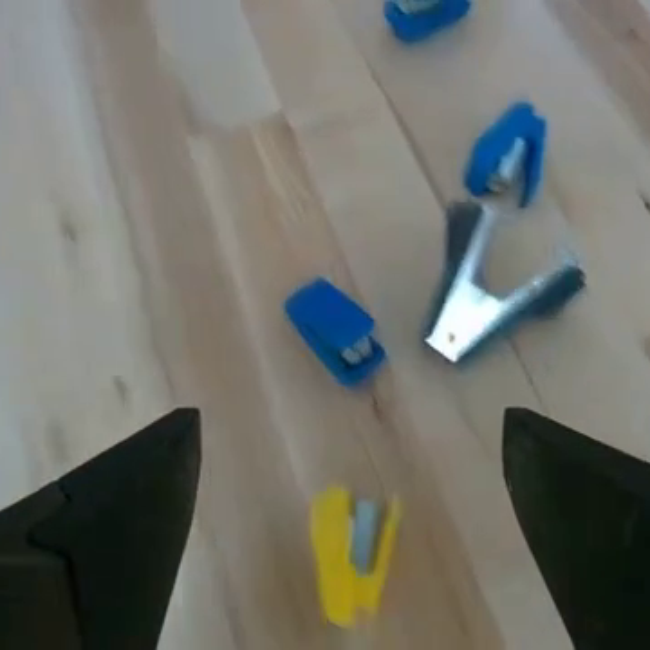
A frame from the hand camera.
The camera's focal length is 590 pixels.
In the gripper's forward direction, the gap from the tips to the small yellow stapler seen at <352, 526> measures 1.9 inches.
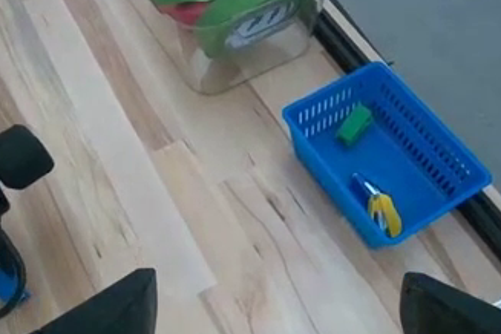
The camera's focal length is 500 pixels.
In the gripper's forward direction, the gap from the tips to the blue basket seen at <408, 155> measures 14.5 inches.
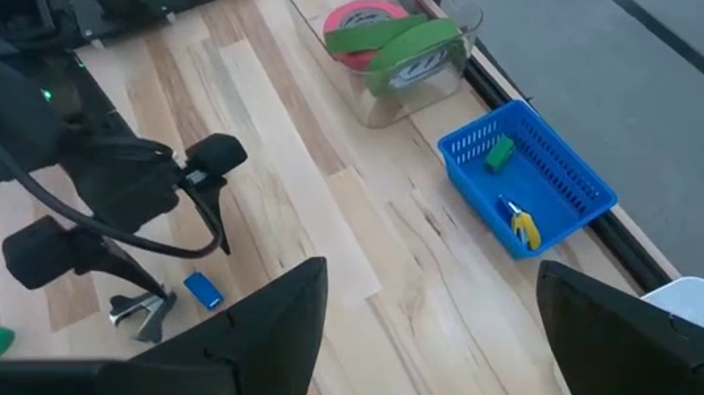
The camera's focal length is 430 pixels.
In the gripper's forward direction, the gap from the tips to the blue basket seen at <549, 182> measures 14.2 inches.
